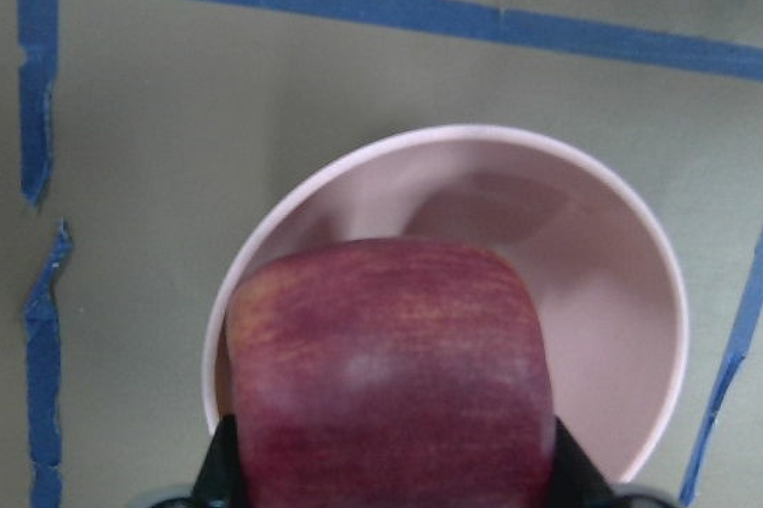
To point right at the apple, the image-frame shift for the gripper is up.
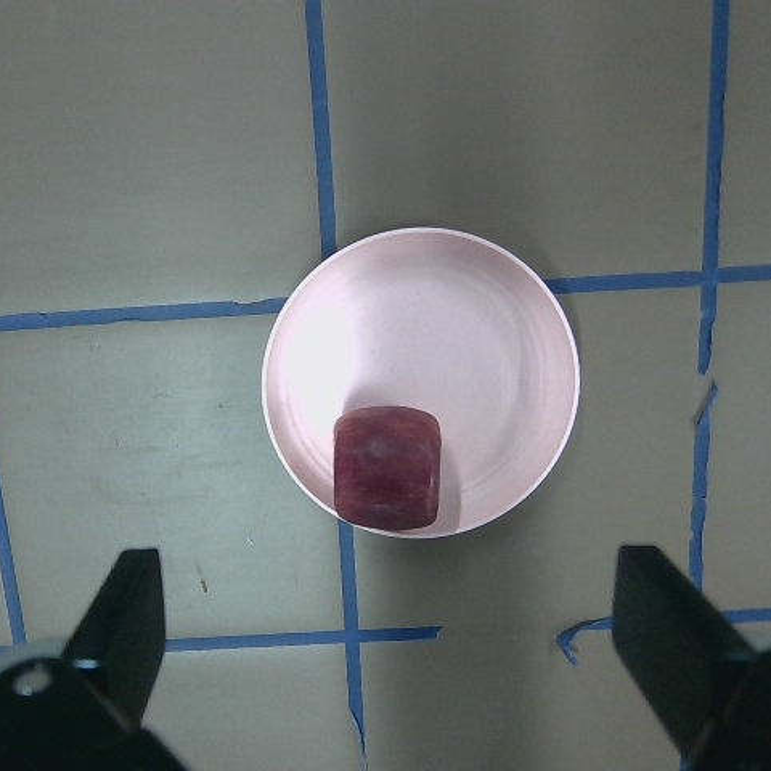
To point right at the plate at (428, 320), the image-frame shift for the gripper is up.
